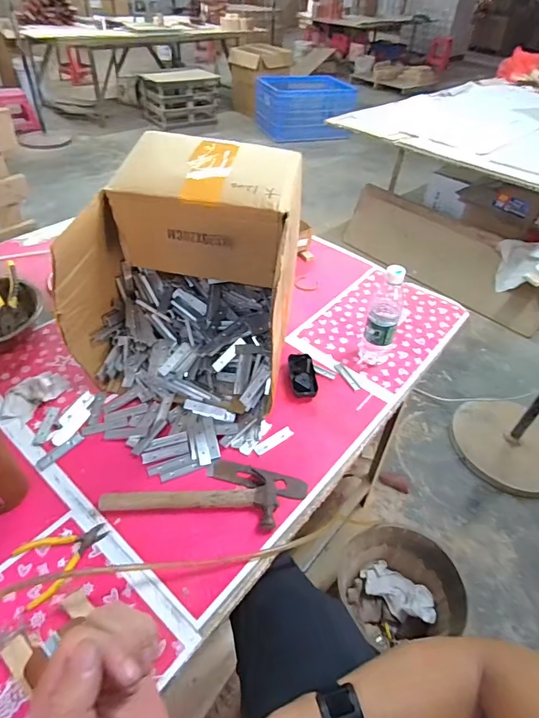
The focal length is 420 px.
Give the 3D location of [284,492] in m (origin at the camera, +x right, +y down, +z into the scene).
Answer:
(0.024, 0.216, 0.681)

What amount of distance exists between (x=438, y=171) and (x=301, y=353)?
2.22 metres

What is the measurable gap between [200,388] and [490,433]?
45.36 inches

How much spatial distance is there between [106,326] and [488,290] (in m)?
1.77

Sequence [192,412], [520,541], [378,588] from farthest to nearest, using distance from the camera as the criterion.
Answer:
[520,541] → [378,588] → [192,412]

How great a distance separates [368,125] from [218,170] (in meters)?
1.70

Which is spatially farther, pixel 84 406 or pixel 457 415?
pixel 457 415

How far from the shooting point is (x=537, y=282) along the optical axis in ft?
5.68

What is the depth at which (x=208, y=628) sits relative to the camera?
55.0cm

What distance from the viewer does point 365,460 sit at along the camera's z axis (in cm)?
130.5

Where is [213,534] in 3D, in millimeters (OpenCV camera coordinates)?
(-84, 263, 629)

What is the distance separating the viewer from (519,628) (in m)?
1.08

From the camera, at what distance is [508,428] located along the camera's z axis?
1.46m

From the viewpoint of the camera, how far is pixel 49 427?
751 millimetres

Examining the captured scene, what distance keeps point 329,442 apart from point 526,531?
90.5cm

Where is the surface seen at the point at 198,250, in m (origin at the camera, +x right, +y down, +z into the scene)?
(-0.118, -0.183, 0.707)

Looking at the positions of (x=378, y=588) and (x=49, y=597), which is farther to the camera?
(x=378, y=588)

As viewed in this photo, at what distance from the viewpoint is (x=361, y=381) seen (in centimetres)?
86.5

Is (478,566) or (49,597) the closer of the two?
(49,597)

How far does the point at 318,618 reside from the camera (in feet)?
1.97

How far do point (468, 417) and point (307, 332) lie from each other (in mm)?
904

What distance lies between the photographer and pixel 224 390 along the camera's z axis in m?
0.82

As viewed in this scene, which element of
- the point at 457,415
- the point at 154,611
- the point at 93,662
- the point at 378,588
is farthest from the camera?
the point at 457,415
